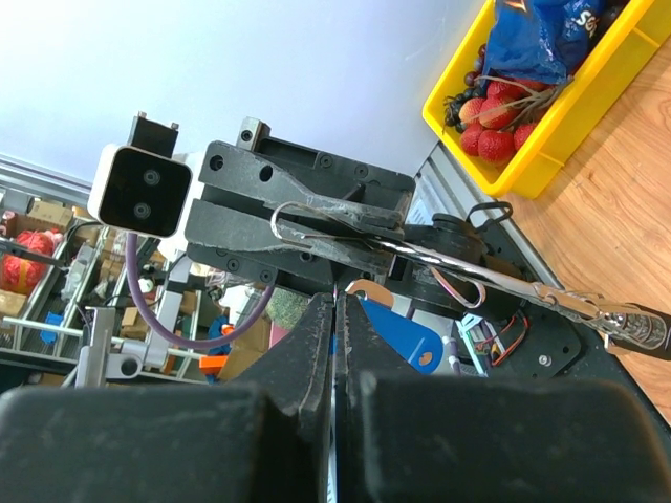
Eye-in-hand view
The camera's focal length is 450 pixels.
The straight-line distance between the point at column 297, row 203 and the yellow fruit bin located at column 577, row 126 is 0.374 meters.
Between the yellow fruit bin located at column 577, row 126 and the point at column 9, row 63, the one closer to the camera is the yellow fruit bin located at column 577, row 126.
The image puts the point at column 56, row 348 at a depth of 3.993 meters.
